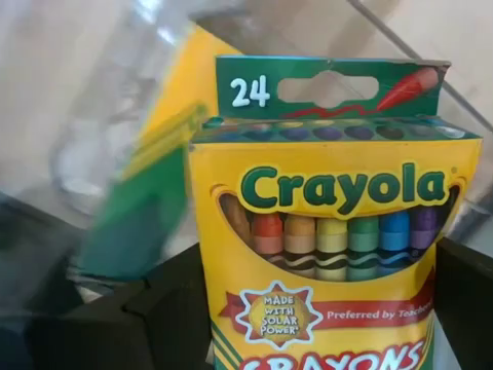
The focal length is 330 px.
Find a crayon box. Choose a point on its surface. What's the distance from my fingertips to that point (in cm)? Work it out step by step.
Where the fingertips would meet: at (328, 246), depth ≈ 11.0 cm
Crayon box: at (330, 185), depth ≈ 7.4 cm
Ahead = object depth − fingertip depth = 7.4 − 11.0 = -3.6 cm
Right of the fingertips ≈ -0.3 cm
Down from the fingertips ≈ -2.0 cm
Straight-line distance = √(ahead² + right² + down²) = √((-3.6)² + (-0.3)² + (-2.0)²) = 4.1 cm
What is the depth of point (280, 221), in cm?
7.6
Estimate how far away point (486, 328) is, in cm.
7.4
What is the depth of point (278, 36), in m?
0.18
